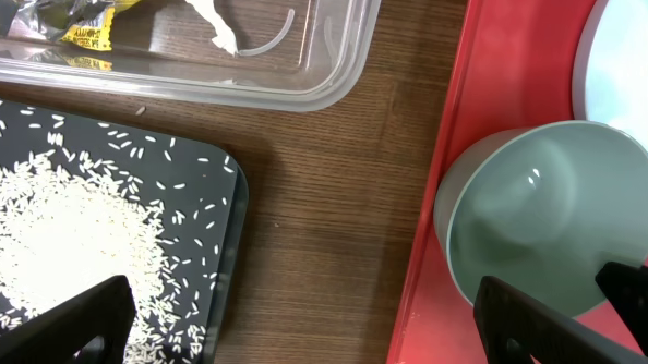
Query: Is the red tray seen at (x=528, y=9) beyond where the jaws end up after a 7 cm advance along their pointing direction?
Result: Yes
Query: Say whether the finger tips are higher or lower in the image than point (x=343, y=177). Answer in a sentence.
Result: In the image, the finger tips appear lower than point (x=343, y=177).
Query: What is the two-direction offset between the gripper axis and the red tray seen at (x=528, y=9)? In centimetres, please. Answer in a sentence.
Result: Aligning the claw with the red tray seen at (x=528, y=9) in the gripper's frame takes 13.0 cm right and 6.6 cm up.
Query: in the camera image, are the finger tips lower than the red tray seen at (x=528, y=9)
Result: Yes.
